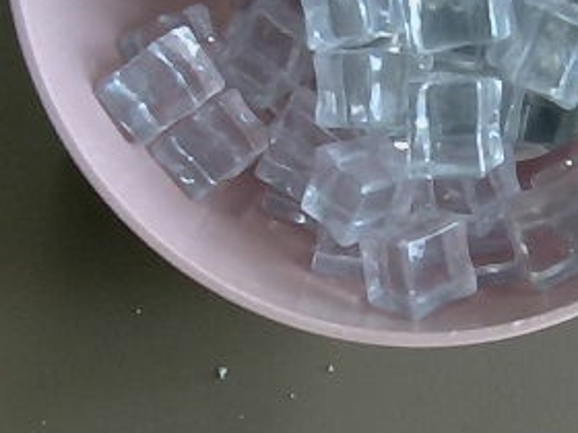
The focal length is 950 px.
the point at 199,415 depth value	33.3 centimetres
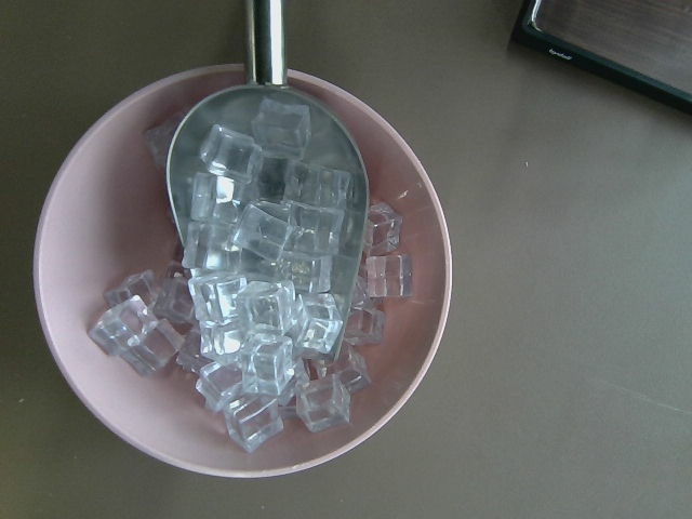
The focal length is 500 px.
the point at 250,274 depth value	25.2 centimetres
